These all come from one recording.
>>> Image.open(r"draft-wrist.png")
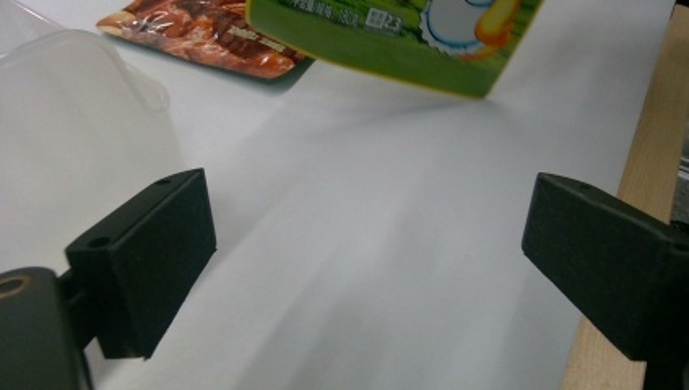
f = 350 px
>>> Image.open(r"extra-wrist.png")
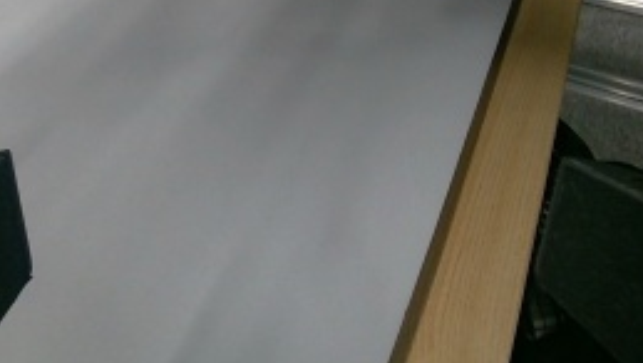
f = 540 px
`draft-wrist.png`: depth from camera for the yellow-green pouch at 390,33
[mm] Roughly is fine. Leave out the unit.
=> 189
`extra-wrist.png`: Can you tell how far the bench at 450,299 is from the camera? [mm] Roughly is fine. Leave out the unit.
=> 180
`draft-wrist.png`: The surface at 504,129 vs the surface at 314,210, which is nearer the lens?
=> surface at 314,210
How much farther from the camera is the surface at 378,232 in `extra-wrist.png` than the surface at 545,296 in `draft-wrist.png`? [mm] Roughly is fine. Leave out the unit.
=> 28
